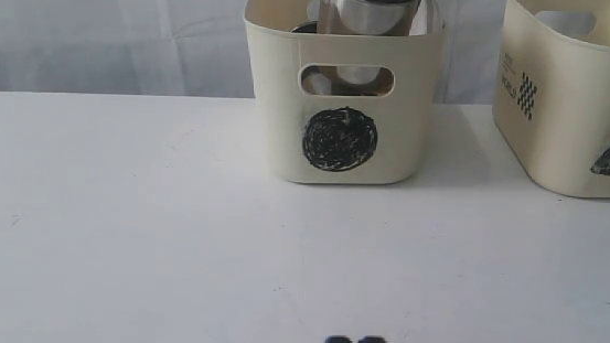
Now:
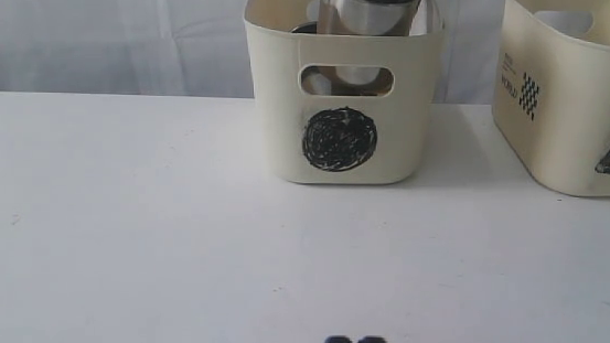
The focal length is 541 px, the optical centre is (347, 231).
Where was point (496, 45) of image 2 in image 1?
[497, 45]
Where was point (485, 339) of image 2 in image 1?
[484, 338]
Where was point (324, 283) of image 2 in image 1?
[324, 283]
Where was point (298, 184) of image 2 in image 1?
[298, 184]
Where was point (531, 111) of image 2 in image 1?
[528, 112]
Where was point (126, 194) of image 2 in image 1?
[126, 193]
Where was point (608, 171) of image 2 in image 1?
[604, 172]
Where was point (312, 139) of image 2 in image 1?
[312, 139]
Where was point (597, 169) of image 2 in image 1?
[593, 170]
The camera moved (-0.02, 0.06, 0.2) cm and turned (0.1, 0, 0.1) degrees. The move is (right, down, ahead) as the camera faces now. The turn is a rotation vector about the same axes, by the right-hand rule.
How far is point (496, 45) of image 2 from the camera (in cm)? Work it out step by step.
Match in image 1: (497, 45)
Lens distortion: small
With the camera's turn undone = (497, 45) rotated by (-0.1, 0, -0.1) degrees = (497, 46)
Shift in x = 497 − 496 = 1 px, too small to triangulate
Depth by eye ≈ 74.5 cm
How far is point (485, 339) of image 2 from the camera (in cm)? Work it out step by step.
Match in image 1: (484, 338)
Lens distortion: small
With the camera's turn undone = (484, 338) rotated by (-0.1, 0, -0.1) degrees = (484, 339)
Shift in x = 484 − 485 = -1 px, too small to triangulate
Depth by eye ≈ 35.8 cm
